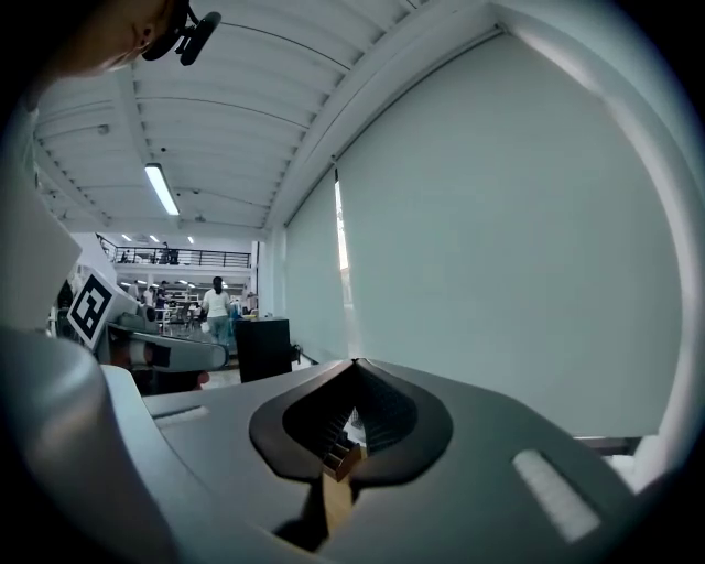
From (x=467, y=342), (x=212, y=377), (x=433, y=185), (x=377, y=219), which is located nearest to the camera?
(x=467, y=342)

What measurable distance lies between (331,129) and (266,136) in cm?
77.9

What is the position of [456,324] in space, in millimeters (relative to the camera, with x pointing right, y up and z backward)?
(441, -194, -633)

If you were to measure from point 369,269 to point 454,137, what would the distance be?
89.1 centimetres

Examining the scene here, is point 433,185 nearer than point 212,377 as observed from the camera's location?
Yes

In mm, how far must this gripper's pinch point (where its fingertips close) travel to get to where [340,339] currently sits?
1355

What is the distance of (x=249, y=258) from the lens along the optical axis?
280.62 inches

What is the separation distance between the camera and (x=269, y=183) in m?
2.114

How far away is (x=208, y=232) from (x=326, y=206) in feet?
9.933

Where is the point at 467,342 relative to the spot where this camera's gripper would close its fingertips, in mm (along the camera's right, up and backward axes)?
(479, -208, -480)

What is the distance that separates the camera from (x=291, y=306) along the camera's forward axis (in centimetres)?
243.3

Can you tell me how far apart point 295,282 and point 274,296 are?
664 mm

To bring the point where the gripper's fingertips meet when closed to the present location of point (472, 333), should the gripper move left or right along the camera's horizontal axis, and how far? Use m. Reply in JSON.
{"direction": "right", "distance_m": 0.488}

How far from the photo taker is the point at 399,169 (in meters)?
0.869

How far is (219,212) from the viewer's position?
8.197ft

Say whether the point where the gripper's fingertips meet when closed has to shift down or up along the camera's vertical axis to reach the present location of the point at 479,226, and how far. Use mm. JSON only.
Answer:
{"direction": "up", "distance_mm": 262}

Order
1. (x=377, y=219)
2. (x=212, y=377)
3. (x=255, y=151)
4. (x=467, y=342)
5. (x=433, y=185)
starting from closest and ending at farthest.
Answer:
(x=467, y=342) < (x=433, y=185) < (x=377, y=219) < (x=255, y=151) < (x=212, y=377)

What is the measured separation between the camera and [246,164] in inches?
65.19

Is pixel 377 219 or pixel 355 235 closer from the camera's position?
pixel 377 219

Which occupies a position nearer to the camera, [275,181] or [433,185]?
[433,185]

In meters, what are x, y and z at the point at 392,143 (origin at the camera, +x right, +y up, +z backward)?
(0.255, 0.881, -0.891)

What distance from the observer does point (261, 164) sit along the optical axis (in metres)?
1.723

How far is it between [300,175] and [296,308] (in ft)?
5.672

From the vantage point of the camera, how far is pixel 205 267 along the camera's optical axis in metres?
6.052

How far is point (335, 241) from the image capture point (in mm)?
1447

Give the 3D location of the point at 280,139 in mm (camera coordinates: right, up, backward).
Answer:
(-803, 1536, -1418)

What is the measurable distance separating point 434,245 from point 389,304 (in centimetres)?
42.5
